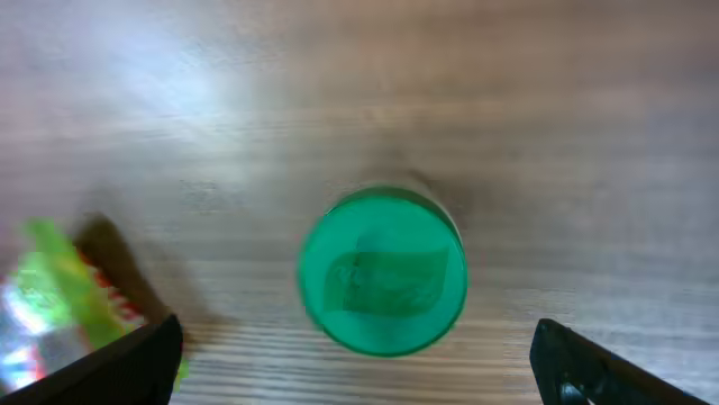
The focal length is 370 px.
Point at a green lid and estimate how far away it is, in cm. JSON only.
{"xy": [383, 264], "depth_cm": 13.4}
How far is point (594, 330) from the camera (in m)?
0.211
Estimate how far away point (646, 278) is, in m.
0.201
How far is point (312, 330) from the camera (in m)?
0.241
